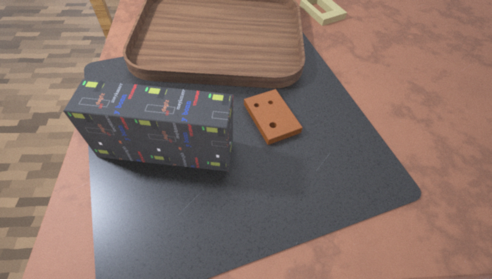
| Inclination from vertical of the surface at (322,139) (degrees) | 90 |
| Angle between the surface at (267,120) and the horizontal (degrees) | 1 |
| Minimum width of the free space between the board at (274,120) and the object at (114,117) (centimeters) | 4.1 |
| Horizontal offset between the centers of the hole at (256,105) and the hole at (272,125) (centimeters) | 4.2 |
